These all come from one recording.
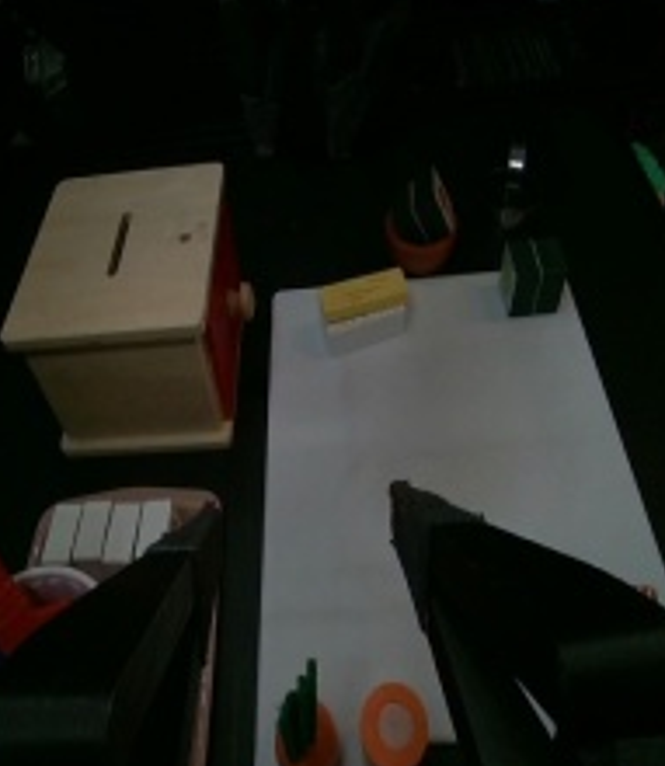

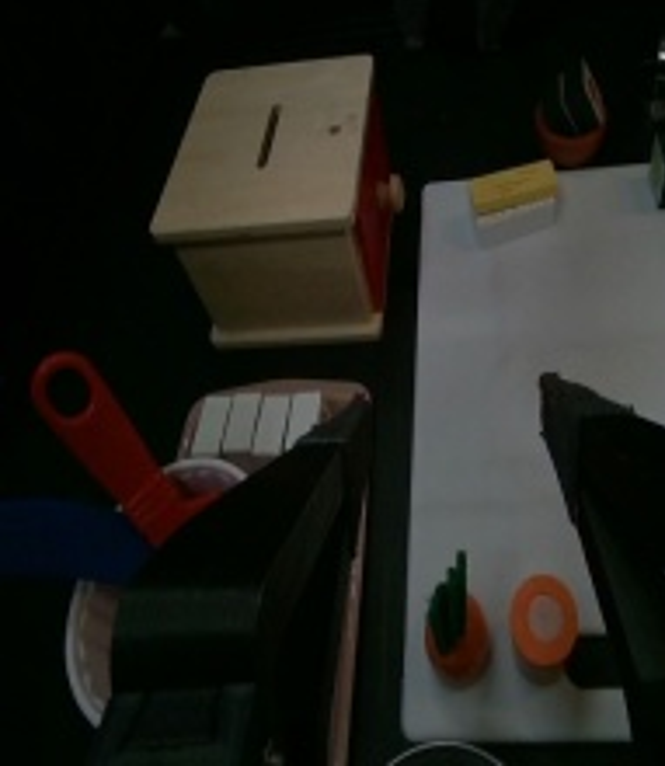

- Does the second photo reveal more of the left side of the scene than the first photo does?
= yes
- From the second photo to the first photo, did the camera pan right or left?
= right
